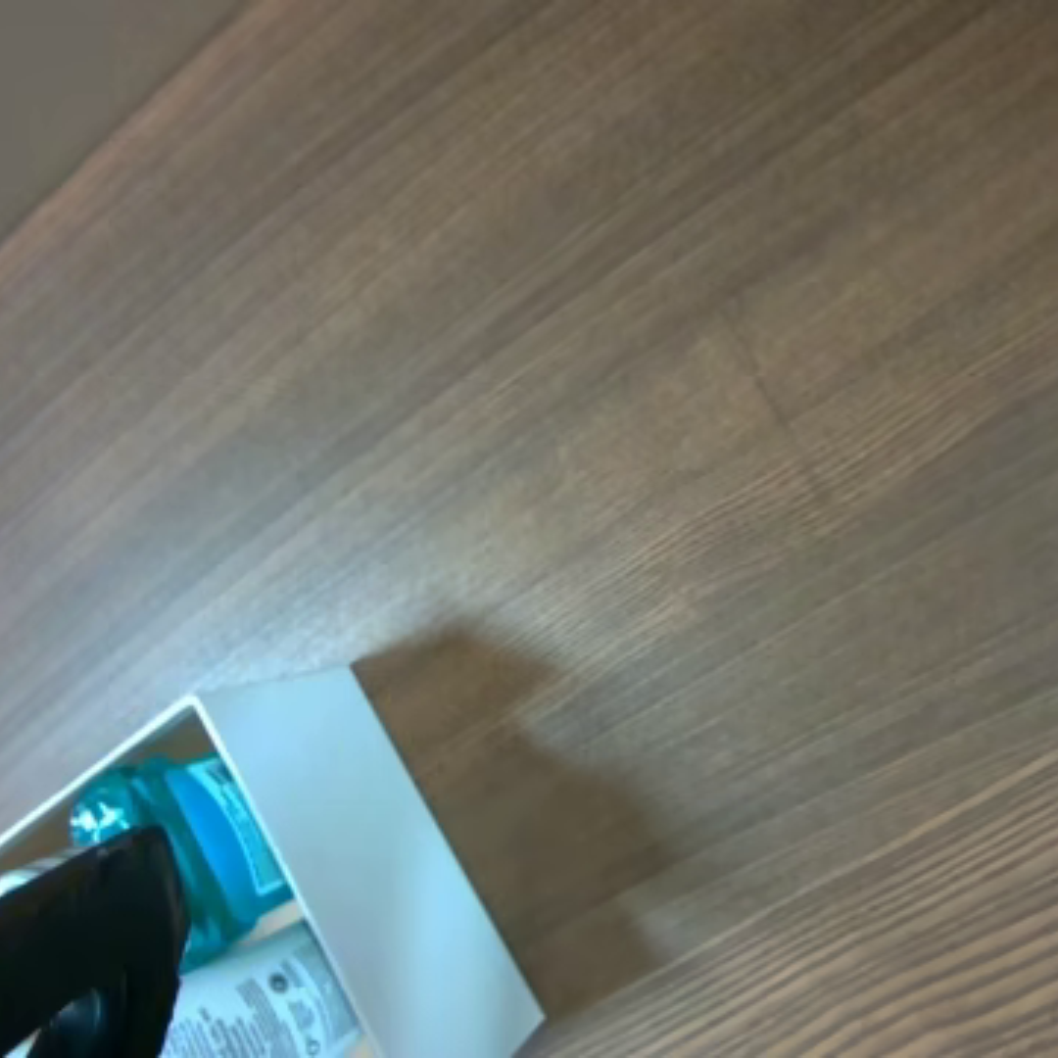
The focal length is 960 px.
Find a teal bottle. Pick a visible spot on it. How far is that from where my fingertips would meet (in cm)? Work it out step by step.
Where the fingertips would meet: at (662, 875), depth ≈ 9.5 cm
Teal bottle: at (166, 794), depth ≈ 34.7 cm
Ahead = object depth - fingertip depth = 34.7 - 9.5 = 25.2 cm
Right of the fingertips ≈ -18.2 cm
Down from the fingertips ≈ 6.4 cm
Total distance = √(ahead² + right² + down²) = √(25.2² + (-18.2)² + 6.4²) = 31.7 cm
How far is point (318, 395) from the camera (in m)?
0.466
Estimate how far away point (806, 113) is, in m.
0.405
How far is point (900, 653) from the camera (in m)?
0.387
